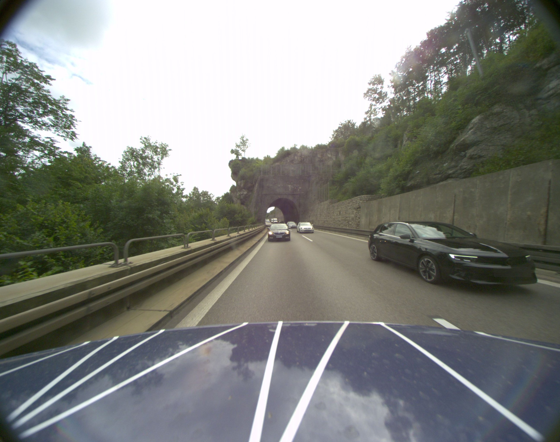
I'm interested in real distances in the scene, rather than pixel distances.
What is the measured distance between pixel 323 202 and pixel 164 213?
87.5 feet

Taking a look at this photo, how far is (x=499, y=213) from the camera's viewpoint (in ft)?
22.0

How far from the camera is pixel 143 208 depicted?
13.0 meters

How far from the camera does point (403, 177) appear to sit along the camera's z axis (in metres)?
15.3

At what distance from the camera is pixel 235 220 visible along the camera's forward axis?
35.4 metres

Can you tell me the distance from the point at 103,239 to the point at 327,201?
95.8 feet

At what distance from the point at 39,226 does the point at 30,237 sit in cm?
57

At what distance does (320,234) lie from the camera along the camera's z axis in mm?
22082

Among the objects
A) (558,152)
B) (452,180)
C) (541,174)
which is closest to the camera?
(541,174)

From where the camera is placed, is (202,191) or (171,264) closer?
(171,264)

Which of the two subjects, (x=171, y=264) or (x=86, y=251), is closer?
(x=171, y=264)

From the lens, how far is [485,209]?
7.21 meters

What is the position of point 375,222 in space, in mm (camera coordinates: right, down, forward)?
(7466, -28, 15617)

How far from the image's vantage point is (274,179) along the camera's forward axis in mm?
54021

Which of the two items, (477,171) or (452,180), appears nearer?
(477,171)

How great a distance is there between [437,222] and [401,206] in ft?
10.3

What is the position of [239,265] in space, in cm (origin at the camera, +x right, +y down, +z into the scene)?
(-162, 165, 772)

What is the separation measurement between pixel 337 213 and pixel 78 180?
92.1ft

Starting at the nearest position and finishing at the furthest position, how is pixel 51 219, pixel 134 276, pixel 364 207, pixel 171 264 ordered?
pixel 134 276
pixel 171 264
pixel 51 219
pixel 364 207

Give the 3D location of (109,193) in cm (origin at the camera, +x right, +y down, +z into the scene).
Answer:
(-1159, -203, 1330)

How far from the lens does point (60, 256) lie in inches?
347

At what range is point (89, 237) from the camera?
10285 millimetres

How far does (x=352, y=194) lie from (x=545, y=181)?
28779 mm
